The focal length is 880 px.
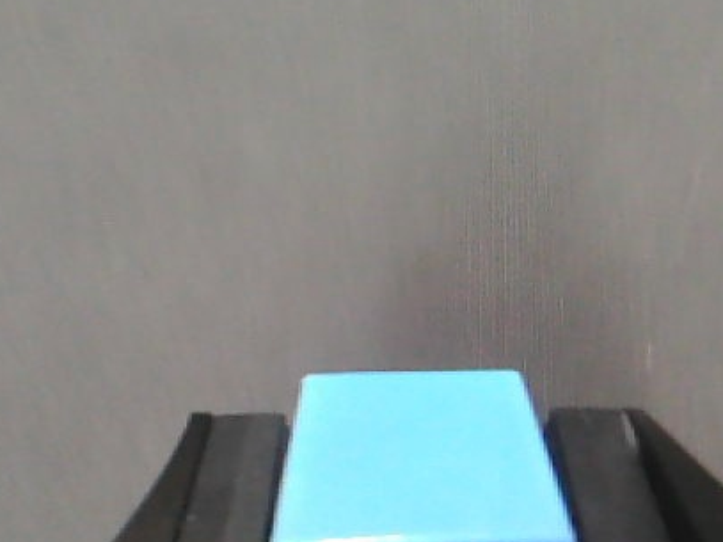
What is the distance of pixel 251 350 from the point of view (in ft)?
1.122

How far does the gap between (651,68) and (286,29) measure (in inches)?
6.57

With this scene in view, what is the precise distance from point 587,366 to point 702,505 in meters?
0.245

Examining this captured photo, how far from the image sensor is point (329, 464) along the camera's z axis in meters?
0.094

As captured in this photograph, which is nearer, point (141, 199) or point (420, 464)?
point (420, 464)

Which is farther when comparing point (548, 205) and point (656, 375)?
point (548, 205)

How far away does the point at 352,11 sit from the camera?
41.0cm

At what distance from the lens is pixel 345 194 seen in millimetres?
367

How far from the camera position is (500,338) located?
333mm

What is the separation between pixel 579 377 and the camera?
0.324 m

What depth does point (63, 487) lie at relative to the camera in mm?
325

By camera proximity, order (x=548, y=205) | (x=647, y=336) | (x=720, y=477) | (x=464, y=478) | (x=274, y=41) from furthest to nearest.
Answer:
(x=274, y=41)
(x=548, y=205)
(x=647, y=336)
(x=720, y=477)
(x=464, y=478)

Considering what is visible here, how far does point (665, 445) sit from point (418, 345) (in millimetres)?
238

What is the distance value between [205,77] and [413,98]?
0.096m

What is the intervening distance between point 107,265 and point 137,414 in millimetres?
66

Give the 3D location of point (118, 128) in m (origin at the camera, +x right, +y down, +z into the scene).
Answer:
(-0.107, -0.063, 0.393)

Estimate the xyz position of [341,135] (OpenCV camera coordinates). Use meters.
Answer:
(-0.008, -0.059, 0.380)

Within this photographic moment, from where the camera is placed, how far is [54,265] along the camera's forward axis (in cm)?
36.5

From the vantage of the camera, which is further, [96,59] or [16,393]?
[96,59]

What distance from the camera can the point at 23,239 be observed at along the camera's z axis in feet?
1.221

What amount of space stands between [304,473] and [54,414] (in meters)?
0.270

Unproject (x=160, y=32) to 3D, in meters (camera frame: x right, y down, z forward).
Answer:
(-0.094, -0.112, 0.415)

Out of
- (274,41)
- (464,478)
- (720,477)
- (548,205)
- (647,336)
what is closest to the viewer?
(464,478)
